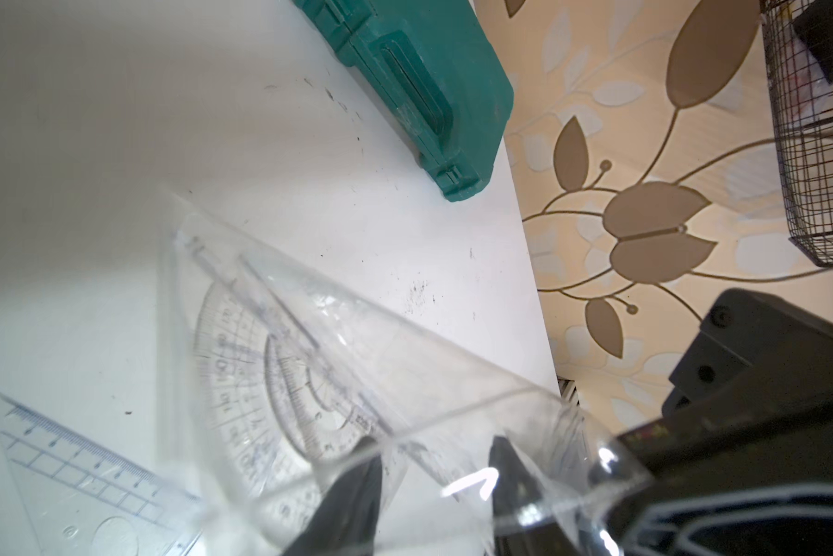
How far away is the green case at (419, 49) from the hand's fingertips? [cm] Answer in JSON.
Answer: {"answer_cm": 31.2}
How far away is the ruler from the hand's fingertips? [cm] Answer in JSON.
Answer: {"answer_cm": 18.0}
